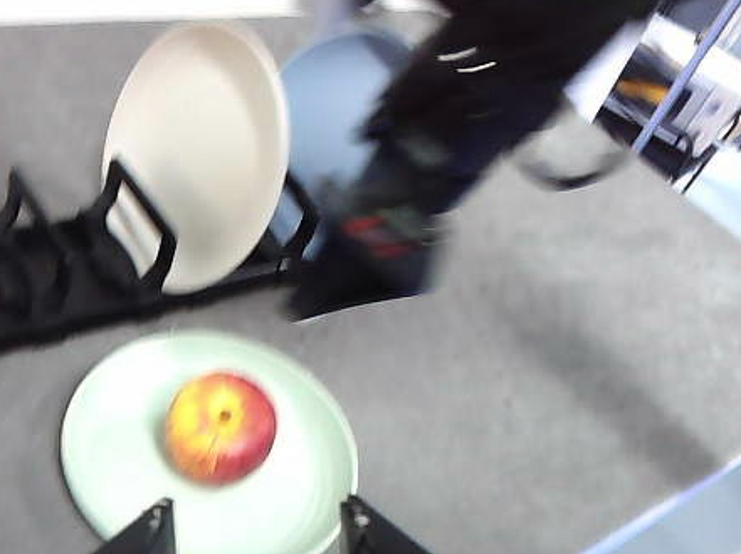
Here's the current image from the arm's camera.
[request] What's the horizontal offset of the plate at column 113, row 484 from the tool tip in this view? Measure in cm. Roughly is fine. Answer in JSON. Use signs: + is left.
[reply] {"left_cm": 10}
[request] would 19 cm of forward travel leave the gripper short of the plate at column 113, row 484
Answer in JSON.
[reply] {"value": true}
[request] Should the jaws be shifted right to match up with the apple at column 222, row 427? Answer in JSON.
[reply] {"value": false}
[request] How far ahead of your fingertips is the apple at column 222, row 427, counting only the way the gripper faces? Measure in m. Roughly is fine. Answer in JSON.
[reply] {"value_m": 0.32}
